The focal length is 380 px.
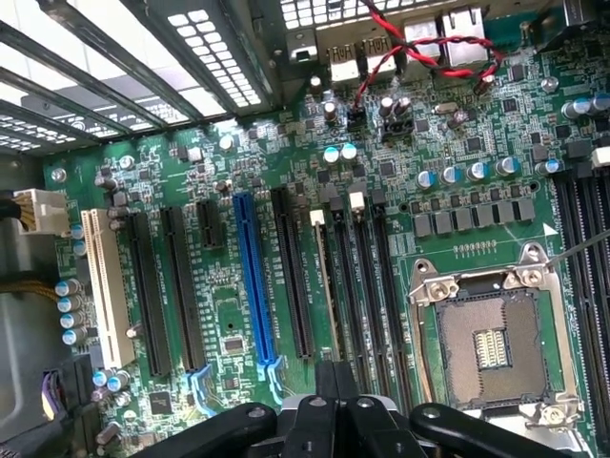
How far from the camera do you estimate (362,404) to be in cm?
10.0

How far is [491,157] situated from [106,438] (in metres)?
0.26

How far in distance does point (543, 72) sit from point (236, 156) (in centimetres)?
16.6

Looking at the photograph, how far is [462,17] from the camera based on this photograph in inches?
6.51

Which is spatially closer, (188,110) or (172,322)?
(188,110)

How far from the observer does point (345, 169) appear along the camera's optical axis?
0.20 m

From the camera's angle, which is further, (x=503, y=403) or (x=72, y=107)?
(x=503, y=403)

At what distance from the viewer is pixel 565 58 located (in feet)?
0.62

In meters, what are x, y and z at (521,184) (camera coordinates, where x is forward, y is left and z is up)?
(0.192, -0.113, 0.025)

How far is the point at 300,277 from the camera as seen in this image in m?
0.20

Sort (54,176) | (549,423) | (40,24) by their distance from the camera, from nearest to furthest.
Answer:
(40,24), (549,423), (54,176)

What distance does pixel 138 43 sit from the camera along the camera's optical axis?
12.4 centimetres

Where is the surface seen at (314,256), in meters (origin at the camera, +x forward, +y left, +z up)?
(0.203, -0.005, -0.012)

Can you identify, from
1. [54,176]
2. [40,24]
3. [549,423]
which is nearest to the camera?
[40,24]

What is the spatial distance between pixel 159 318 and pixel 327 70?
0.16 m

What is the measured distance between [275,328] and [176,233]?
0.244 ft

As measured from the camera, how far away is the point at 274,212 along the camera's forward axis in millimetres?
196

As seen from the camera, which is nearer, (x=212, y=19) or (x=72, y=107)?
(x=212, y=19)

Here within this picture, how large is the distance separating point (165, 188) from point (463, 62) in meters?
0.16

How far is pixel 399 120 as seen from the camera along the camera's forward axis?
0.634 feet

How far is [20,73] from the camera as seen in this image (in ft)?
0.43

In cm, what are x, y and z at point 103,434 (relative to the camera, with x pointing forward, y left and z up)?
(20.3, 11.0, -11.0)

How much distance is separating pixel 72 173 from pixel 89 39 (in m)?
0.12
